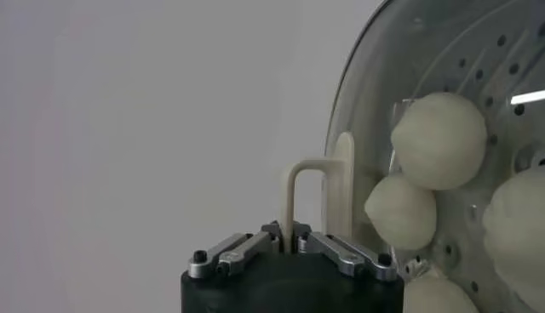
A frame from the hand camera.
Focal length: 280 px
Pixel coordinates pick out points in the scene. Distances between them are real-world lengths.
| the point at (317, 203) → the point at (272, 52) length | 283 mm |
| the point at (87, 162) / the point at (31, 91) distance | 154 mm |
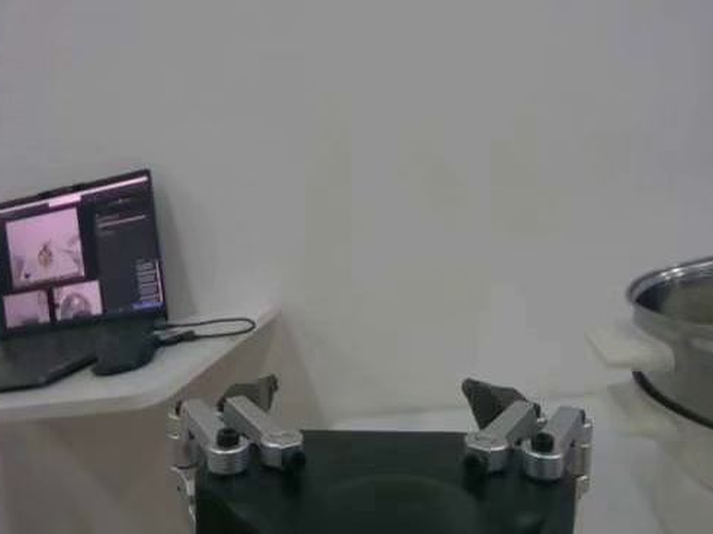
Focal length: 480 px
| the point at (28, 328) → the laptop at (68, 254) length | 158 mm |
| the point at (32, 138) / the point at (6, 360) distance | 425 mm |
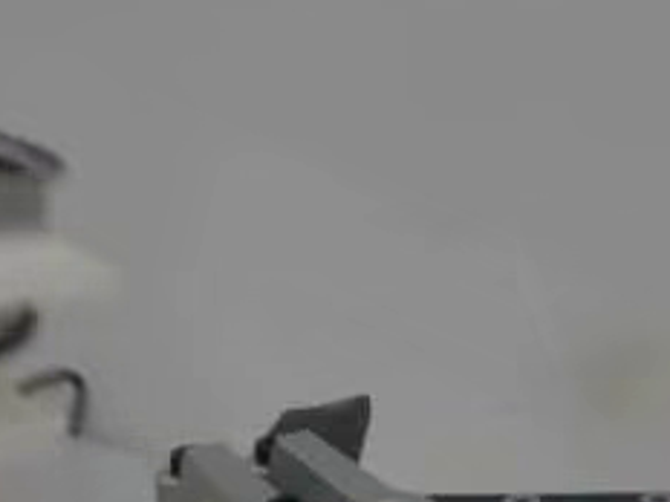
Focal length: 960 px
| the point at (564, 480) → the point at (96, 238) length | 370 mm |
| the point at (70, 396) / the point at (593, 64) distance | 434 mm |
